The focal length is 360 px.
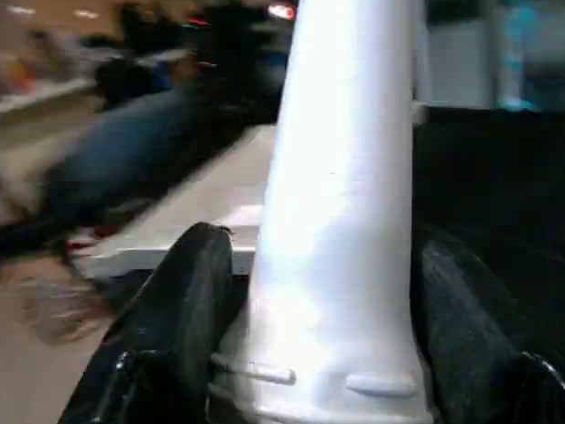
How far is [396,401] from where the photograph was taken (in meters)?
0.069

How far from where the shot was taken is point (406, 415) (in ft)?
0.225

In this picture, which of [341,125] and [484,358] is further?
[341,125]

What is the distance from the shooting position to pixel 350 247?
7.7 cm

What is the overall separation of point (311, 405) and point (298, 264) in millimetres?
28

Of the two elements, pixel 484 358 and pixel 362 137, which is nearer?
pixel 484 358

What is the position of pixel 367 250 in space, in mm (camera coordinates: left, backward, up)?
(-18, -78, -8)

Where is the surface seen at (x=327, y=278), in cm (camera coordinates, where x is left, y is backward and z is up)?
(-0.9, -7.6, -1.4)

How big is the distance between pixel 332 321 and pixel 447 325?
2.3cm

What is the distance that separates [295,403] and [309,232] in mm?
34

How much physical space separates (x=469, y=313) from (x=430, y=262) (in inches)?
0.60

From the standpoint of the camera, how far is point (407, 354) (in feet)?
0.243

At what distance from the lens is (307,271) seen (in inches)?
3.07

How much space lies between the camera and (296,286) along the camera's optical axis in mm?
78

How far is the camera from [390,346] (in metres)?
0.073

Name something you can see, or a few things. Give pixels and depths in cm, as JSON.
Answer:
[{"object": "leg", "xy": [344, 193], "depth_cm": 8.1}]

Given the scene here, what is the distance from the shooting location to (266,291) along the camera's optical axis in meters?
0.082
